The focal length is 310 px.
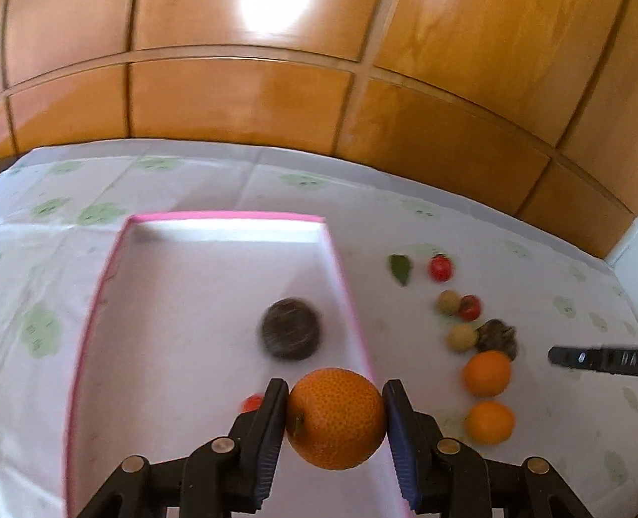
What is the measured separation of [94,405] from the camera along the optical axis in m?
0.143

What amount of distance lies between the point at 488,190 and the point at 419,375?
0.451 m

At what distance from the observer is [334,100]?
1.433 feet

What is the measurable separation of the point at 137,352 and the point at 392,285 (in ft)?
0.748

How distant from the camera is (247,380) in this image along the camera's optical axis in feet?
0.609

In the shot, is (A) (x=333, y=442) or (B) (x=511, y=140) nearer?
(A) (x=333, y=442)

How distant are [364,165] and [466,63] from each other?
25.3 centimetres

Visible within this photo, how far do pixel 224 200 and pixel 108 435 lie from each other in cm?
26.3

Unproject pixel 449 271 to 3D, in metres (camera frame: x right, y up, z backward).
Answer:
(0.138, -0.011, -0.306)

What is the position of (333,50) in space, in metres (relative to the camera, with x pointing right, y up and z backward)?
(0.016, 0.315, -0.379)

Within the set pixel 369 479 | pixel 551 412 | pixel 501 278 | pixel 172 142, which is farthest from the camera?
pixel 172 142

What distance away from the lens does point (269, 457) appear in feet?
0.237

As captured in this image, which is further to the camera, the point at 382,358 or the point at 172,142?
the point at 172,142

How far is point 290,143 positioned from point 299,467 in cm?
46.4

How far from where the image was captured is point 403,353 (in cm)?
23.0

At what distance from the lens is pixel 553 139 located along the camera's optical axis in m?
0.420

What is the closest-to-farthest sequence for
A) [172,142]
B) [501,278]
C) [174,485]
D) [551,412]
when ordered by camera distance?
1. [174,485]
2. [551,412]
3. [501,278]
4. [172,142]

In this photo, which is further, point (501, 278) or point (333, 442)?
point (501, 278)

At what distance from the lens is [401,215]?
38.3cm

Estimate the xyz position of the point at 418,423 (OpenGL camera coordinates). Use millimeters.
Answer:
(29, -47, -77)

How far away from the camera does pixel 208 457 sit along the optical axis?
0.061 m

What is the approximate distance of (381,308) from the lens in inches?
10.30

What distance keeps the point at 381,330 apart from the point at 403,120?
36.5 centimetres
